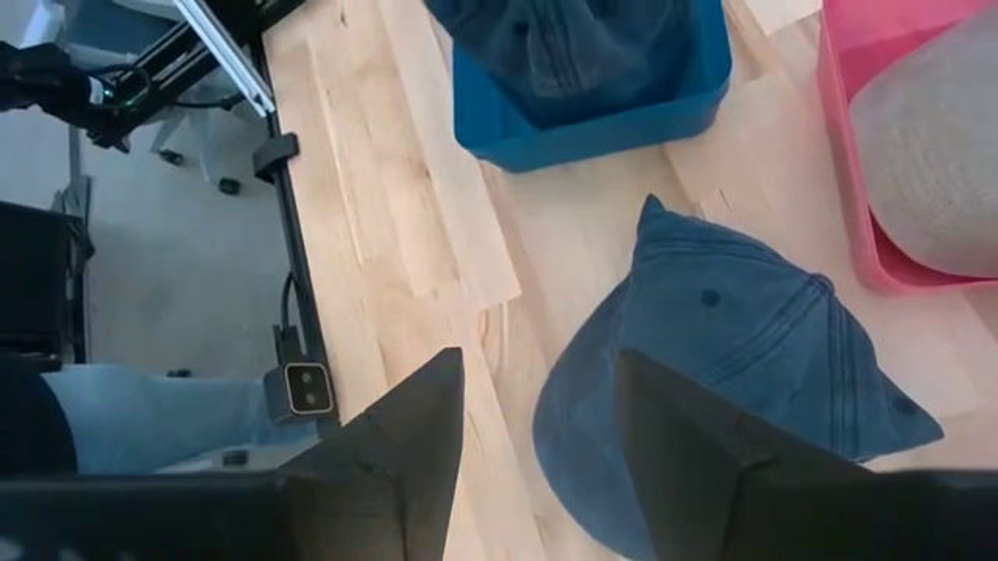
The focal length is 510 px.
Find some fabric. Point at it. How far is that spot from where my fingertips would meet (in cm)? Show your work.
Where the fingertips would meet: pixel (543, 371), depth ≈ 10.9 cm
Fabric: pixel (923, 109), depth ≈ 26.4 cm
Forward = object depth - fingertip depth = 26.4 - 10.9 = 15.5 cm
Right of the fingertips ≈ 21.5 cm
Down from the fingertips ≈ -11.1 cm
Total distance = √(forward² + right² + down²) = √(15.5² + 21.5² + (-11.1)²) = 28.7 cm
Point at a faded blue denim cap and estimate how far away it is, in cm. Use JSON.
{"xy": [719, 309], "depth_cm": 27.6}
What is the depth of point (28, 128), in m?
2.50
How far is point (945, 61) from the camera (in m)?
0.27
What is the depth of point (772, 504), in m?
0.06
